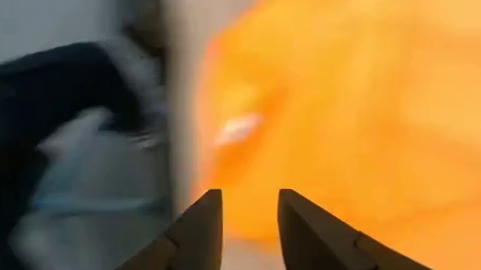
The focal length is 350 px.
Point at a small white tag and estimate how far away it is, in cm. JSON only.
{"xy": [240, 126], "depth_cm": 23.2}
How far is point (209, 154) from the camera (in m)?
0.235
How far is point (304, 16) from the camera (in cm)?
24.1
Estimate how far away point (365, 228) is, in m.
0.185
